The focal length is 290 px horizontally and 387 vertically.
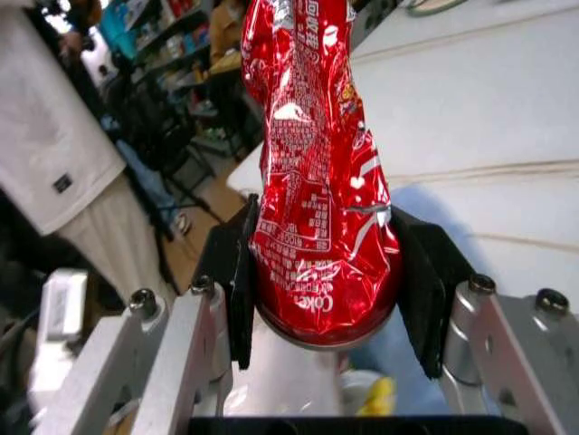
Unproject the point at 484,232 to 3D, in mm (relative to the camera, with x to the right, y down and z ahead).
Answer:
(201, 10, 298)

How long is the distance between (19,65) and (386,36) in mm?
1016

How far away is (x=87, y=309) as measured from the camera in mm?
228

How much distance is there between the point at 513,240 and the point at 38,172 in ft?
3.800

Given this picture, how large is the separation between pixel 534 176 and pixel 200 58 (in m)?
2.867

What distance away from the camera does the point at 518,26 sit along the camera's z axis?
0.495 meters

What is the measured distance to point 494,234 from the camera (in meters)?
0.290

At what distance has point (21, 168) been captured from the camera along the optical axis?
870 millimetres

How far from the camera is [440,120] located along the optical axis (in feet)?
1.442

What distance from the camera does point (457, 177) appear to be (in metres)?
0.358

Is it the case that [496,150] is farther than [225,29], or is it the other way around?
[225,29]

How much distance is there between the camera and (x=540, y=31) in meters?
0.458

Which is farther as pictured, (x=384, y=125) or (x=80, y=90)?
(x=80, y=90)

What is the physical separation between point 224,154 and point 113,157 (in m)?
1.931

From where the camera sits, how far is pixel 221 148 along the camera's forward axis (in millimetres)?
2912

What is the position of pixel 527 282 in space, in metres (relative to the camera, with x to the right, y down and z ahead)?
(0.207, 0.040, 0.250)

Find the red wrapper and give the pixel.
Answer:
(316, 181)

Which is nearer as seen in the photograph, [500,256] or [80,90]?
[500,256]
